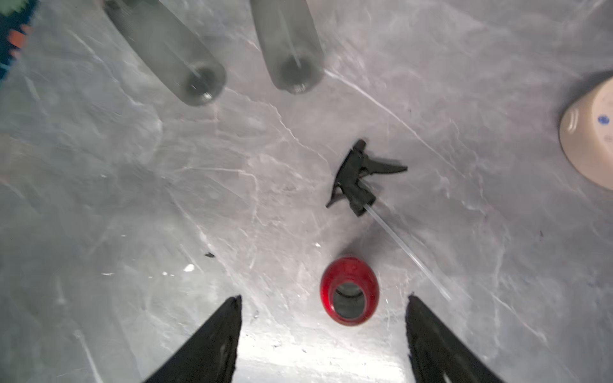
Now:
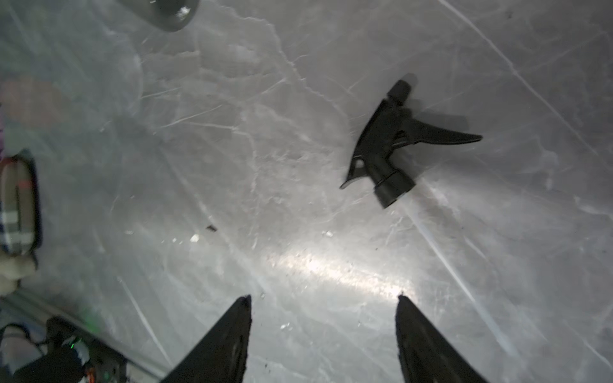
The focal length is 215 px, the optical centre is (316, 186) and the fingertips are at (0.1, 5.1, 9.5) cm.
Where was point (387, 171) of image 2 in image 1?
[357, 190]
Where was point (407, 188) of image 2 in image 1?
[370, 200]
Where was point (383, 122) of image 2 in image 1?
[352, 162]
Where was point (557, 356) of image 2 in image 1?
[481, 310]
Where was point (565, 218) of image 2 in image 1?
[460, 213]
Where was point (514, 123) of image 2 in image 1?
[423, 163]
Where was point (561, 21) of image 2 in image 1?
[433, 115]
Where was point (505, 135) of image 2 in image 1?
[420, 170]
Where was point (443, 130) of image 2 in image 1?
[388, 165]
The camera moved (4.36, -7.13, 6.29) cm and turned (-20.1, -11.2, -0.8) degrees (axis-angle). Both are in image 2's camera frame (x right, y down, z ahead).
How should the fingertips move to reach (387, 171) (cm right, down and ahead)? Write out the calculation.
Match in image 1: (357, 190)
Lens distortion: small
Corrected for the turn = (357, 190) rotated by (20.1, 11.2, 0.8) degrees = (408, 110)
Disparity in y = 110 - 171 = -61 px
Pixels from centre = 110 - 186 = -76 px
Depth = (focal length * move down - pixels from centre * move ahead) / disparity = (215 * (-7.13) - (-76) * 6.29) / (-61) = (-1532.95 - (-478.04)) / (-61) = -1054.91 / (-61) = 17.3 cm
Right of the camera = (x - centre x) * depth / focal length = (387 - 316) * 17.3 / 215 = 5.7 cm
Down from the camera = (y - centre y) * depth / focal length = (171 - 186) * 17.3 / 215 = -1.2 cm
Offset = (right, down, depth) - fingertips = (5.7, -1.2, 17.3) - (0.1, 5.1, 9.5) = (5.6, -6.3, 7.8) cm
Between the fingers? no
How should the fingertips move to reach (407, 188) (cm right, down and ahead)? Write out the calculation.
Match in image 1: (370, 200)
Lens distortion: small
Corrected for the turn = (370, 200) rotated by (20.1, 11.2, 0.8) degrees = (422, 122)
Disparity in y = 122 - 188 = -66 px
Pixels from centre = 122 - 186 = -64 px
Depth = (focal length * move down - pixels from centre * move ahead) / disparity = (215 * (-7.13) - (-64) * 6.29) / (-66) = (-1532.95 - (-402.56)) / (-66) = -1130.39 / (-66) = 17.1 cm
Right of the camera = (x - centre x) * depth / focal length = (407 - 316) * 17.1 / 215 = 7.2 cm
Down from the camera = (y - centre y) * depth / focal length = (188 - 186) * 17.1 / 215 = 0.2 cm
Offset = (right, down, depth) - fingertips = (7.2, 0.2, 17.1) - (0.1, 5.1, 9.5) = (7.1, -4.9, 7.6) cm
Between the fingers? no
